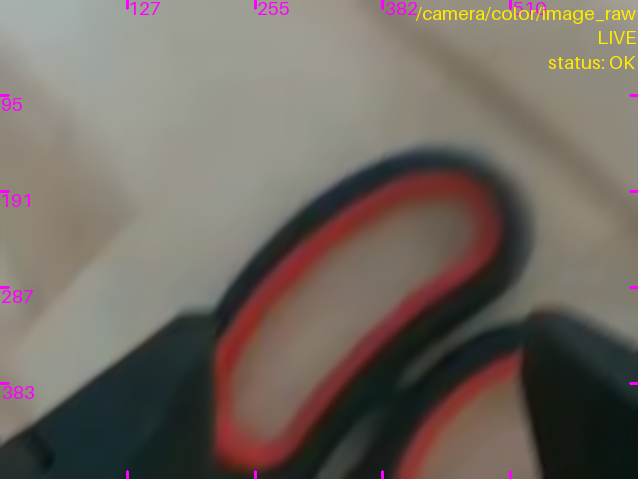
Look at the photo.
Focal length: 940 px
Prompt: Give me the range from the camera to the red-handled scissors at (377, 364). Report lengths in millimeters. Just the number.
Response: 169

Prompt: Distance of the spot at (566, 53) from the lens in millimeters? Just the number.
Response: 166

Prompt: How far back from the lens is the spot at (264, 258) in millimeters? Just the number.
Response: 174

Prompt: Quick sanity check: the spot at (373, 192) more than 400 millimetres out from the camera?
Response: no

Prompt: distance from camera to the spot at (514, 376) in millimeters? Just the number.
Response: 165

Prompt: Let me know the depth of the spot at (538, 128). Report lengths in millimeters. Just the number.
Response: 167

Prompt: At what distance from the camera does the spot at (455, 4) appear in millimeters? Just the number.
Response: 171

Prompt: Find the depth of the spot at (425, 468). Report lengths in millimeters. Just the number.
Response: 167

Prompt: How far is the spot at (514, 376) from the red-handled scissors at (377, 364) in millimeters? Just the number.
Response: 24

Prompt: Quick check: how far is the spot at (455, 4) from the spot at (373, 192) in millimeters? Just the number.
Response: 37

